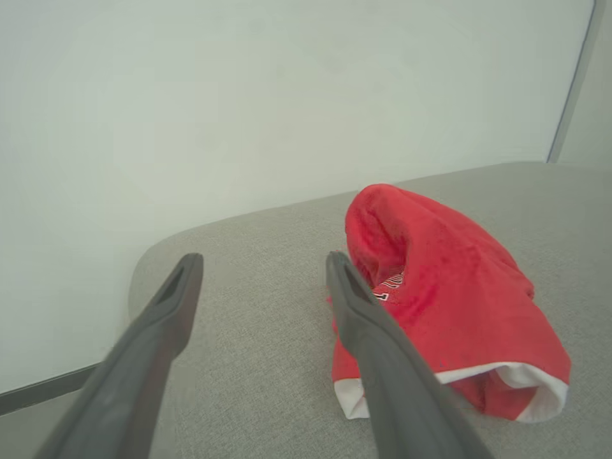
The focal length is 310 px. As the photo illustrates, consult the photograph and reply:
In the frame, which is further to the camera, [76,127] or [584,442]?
[76,127]

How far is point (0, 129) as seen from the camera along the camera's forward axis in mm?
380

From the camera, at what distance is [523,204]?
1.668ft

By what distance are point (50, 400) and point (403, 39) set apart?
3.168 feet

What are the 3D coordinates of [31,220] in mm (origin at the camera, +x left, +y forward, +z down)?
(418, 434, -16)

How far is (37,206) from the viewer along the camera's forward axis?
17.02 inches

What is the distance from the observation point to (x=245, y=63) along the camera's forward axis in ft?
1.64

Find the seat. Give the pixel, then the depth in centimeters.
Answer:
(250,364), 24.2 centimeters

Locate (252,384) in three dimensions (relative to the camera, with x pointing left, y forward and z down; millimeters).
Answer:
(40, 227, 118)

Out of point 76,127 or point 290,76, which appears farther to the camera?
point 290,76

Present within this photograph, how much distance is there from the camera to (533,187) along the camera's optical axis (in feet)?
1.93

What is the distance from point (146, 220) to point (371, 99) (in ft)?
1.56

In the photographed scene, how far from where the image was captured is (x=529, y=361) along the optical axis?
15.7cm

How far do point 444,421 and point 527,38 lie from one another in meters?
0.92

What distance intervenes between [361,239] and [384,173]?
51.5cm

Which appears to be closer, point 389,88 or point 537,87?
point 389,88

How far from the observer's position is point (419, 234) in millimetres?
198

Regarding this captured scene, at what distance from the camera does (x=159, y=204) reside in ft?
1.71
